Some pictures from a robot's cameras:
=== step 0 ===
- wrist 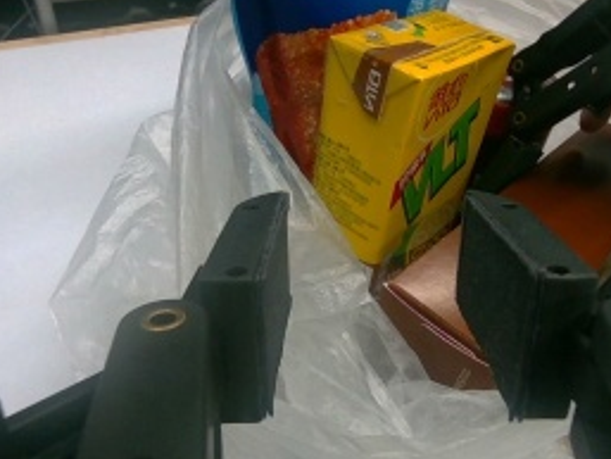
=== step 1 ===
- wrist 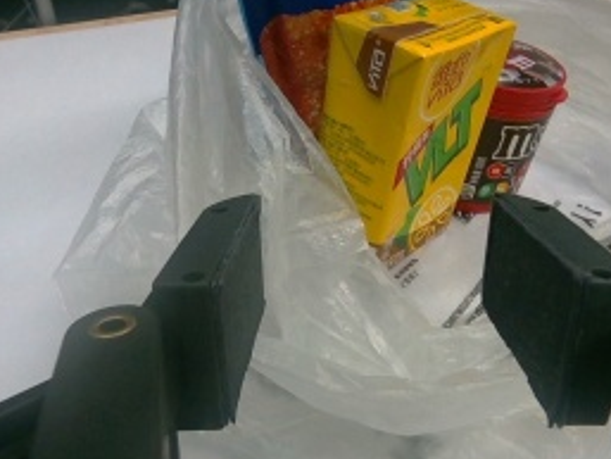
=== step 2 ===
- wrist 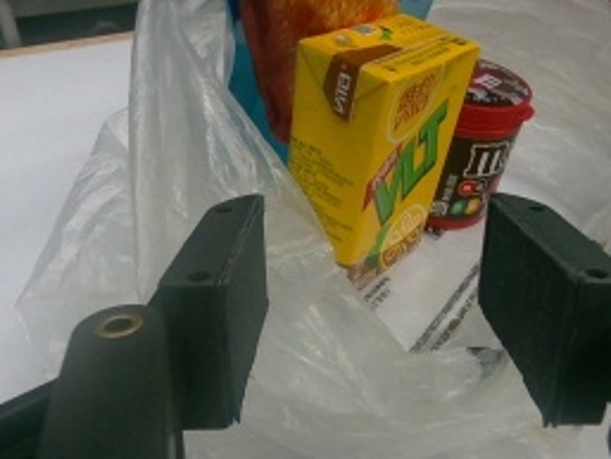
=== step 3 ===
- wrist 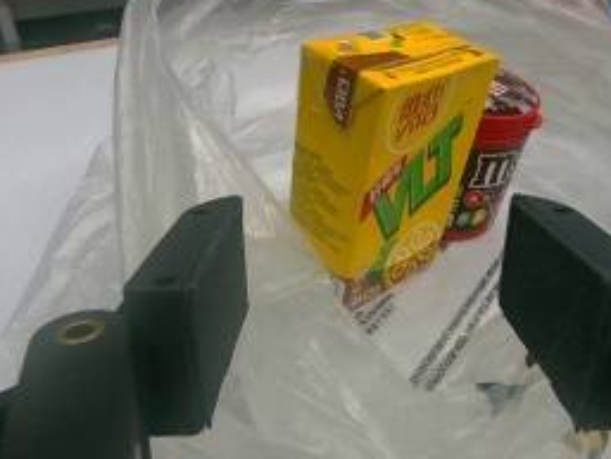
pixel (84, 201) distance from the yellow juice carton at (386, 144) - 16 centimetres
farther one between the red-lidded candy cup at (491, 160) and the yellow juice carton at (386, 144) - the red-lidded candy cup
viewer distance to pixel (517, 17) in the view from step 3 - 29 centimetres
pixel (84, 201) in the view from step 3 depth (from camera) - 26 centimetres
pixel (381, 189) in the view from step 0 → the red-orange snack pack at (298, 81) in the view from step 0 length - 5 centimetres
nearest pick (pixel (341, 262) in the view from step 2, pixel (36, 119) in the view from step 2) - pixel (341, 262) in the view from step 2
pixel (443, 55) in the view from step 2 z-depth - 19 centimetres
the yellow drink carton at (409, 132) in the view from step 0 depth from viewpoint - 18 centimetres
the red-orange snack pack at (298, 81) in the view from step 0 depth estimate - 21 centimetres
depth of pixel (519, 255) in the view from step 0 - 8 centimetres
